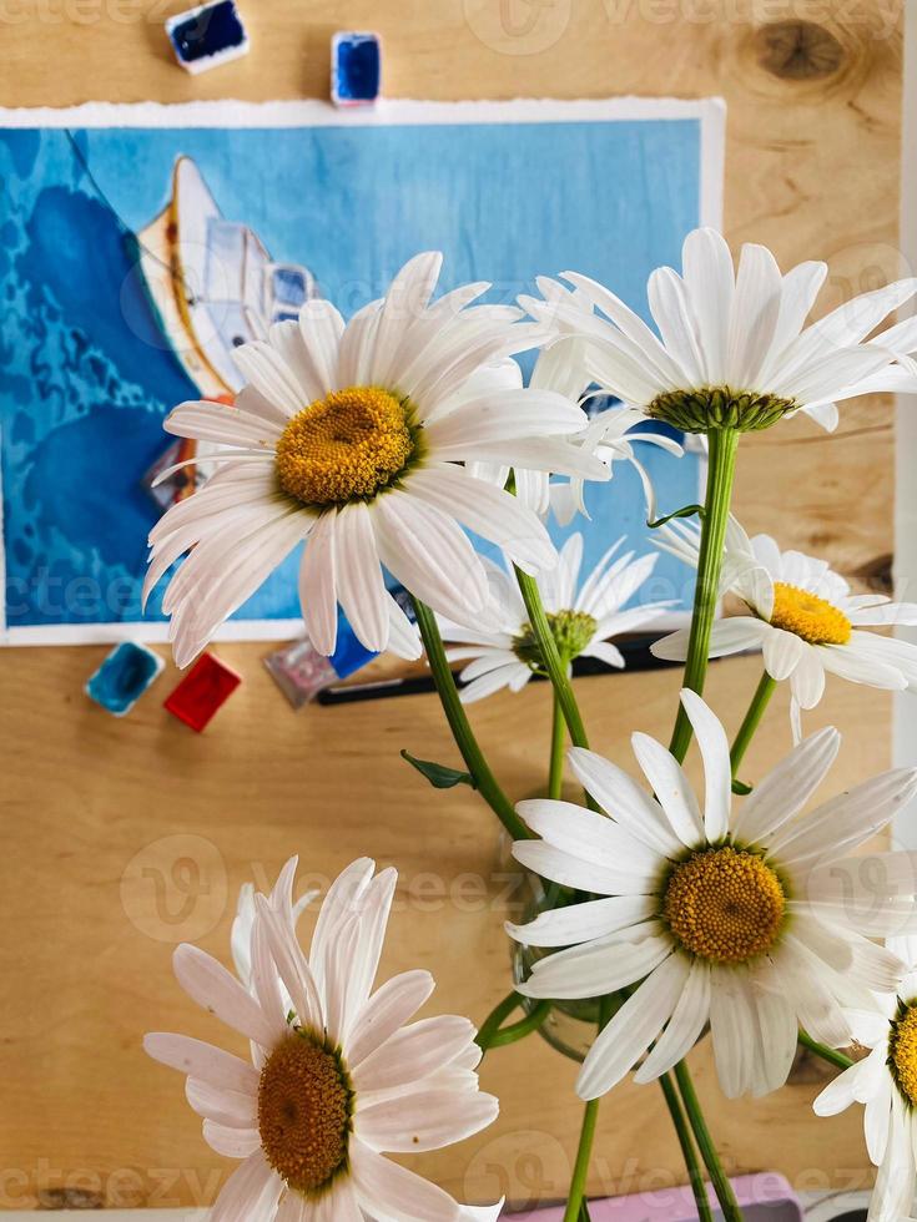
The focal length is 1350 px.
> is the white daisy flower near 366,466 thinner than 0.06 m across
No
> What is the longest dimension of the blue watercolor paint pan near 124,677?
0.021 m
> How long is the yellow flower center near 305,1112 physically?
0.028 m
